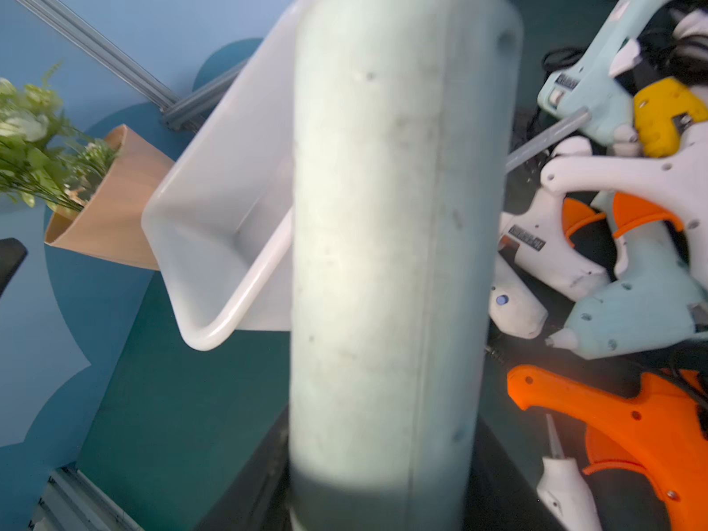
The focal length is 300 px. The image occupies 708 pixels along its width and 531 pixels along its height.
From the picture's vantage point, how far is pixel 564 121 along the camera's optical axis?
245 millimetres

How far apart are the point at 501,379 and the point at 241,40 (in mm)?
675

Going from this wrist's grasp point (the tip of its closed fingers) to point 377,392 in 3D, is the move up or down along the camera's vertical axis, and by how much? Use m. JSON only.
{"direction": "up", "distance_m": 0.023}

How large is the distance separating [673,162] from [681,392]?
0.135 m

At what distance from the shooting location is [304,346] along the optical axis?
0.217 ft

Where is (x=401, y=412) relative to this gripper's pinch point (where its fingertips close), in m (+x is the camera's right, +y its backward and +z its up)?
(0.005, 0.037, 0.019)

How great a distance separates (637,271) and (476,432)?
0.202 metres

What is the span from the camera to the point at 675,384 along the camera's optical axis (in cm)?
17.2

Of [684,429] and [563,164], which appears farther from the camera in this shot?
[563,164]

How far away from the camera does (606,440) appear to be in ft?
0.622

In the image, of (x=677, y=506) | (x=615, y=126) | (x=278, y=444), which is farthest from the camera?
(x=615, y=126)

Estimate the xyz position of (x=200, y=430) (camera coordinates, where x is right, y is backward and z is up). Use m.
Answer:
(-0.199, -0.406, -0.200)

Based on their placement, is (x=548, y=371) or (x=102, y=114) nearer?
(x=548, y=371)

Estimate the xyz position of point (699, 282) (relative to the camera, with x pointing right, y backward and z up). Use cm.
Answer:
(21.0, -17.2, -1.0)

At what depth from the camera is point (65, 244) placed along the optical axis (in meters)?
0.422

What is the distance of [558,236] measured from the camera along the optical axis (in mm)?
242

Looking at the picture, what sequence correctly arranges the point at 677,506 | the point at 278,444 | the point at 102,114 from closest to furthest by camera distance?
the point at 278,444
the point at 677,506
the point at 102,114

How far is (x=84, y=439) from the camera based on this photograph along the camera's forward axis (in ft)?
1.828

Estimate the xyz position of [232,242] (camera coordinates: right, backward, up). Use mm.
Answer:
(-203, -506, 38)

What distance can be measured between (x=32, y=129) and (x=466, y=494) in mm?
605

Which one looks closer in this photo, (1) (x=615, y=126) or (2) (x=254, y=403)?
(1) (x=615, y=126)

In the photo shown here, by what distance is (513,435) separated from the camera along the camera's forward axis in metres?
0.226

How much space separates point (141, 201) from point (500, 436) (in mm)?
517

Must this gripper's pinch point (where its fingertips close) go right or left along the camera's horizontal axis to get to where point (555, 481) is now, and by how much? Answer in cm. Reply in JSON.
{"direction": "right", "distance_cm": 12.6}

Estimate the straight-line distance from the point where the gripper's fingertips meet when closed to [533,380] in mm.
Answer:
175

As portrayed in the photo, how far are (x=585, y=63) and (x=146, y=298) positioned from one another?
77.1cm

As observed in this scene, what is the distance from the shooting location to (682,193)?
0.177 metres
